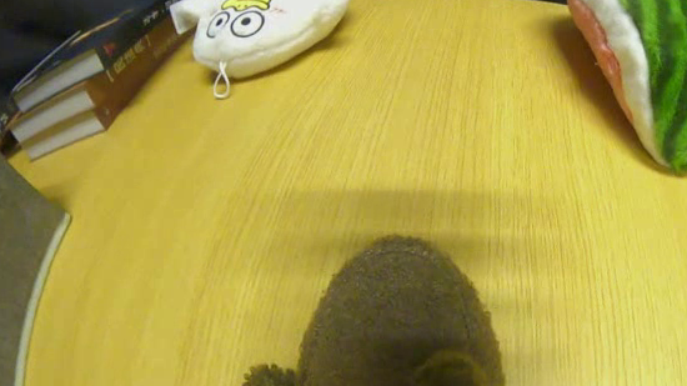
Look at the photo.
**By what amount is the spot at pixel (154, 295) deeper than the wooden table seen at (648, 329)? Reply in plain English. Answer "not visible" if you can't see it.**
Taking the wooden table seen at (648, 329) as the reference, the spot at pixel (154, 295) is farther away by 8.9 cm.

